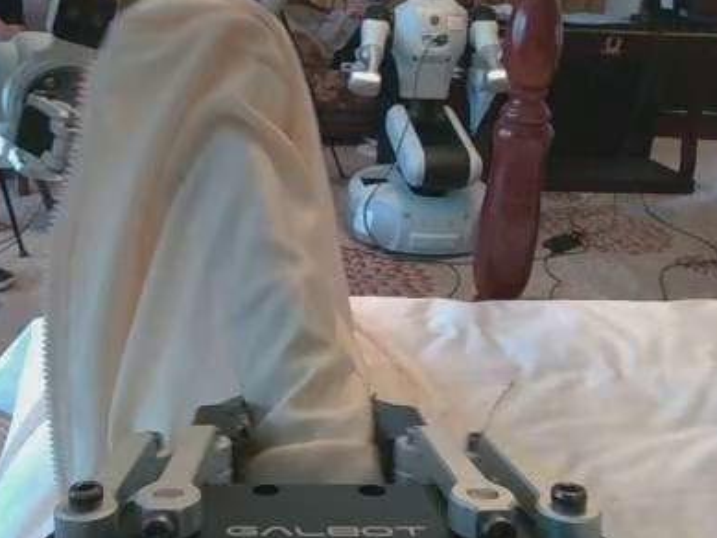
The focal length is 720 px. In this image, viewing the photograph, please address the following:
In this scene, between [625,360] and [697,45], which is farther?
[697,45]

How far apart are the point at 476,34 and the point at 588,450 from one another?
2348 millimetres

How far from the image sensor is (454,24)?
275.5 cm

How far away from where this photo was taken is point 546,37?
1076 mm

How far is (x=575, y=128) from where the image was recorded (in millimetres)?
3745

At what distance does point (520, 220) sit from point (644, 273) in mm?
1855

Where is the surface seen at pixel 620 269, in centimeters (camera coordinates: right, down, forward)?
(97.6, 0.2, 286.2)

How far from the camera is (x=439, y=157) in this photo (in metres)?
2.66

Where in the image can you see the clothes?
(209,212)

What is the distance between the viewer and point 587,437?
77.4cm

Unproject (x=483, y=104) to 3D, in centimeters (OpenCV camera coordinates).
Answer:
(53.1, -71.4, 319.2)

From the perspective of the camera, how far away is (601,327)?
38.95 inches

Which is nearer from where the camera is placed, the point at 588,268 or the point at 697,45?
the point at 588,268

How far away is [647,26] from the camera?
347.4 centimetres

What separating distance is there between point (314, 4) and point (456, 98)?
1.86 m

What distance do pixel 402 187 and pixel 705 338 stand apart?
184.7 centimetres

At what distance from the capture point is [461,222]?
9.007ft
